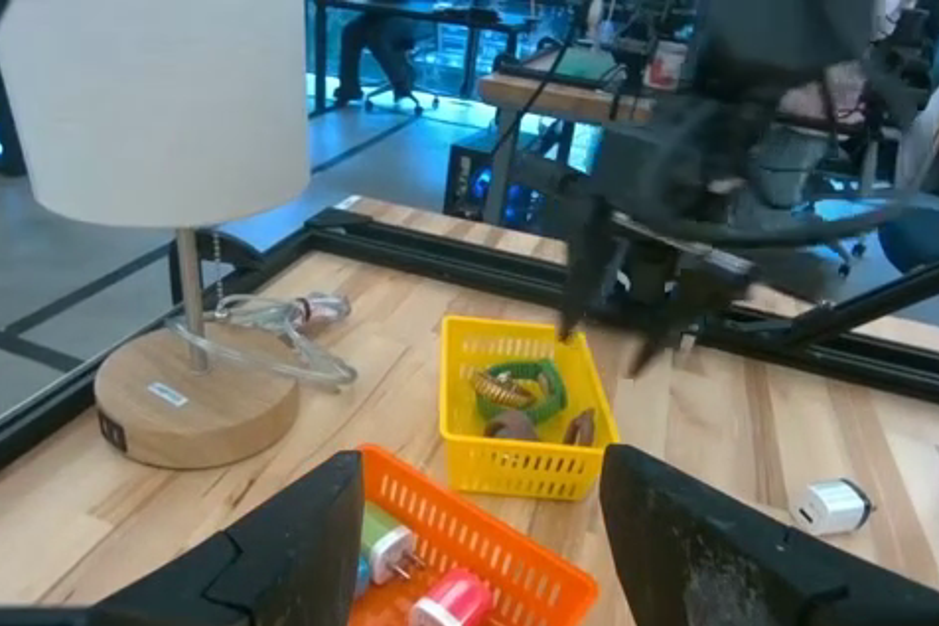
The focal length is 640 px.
Which way, up or down in the image, would the yellow bin seen at 504,467 have to slide to end up at the orange bin seen at 543,591?
A) down
B) up
A

Does going left move the gripper away from the yellow bin seen at 504,467?
A) Yes
B) No
A

Can you tell me which way the gripper should slide sideways to line up with the orange bin seen at 543,591?
A) left
B) right
B

